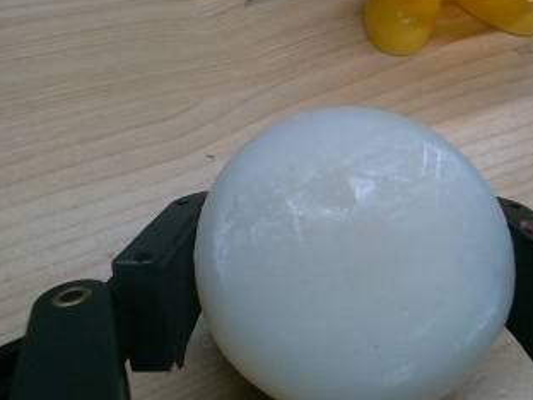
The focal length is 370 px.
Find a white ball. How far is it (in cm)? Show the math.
Location: (354, 260)
Opposite edges: (195, 253), (511, 253)
Size in the image = 511 − 195 = 316 px
True size ≈ 6.2 cm
Depth = focal length × true size ÷ size in the image = 370 × 6.2 ÷ 316 = 7.3 cm
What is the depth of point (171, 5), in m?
0.171
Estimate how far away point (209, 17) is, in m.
0.168
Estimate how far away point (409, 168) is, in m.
0.074
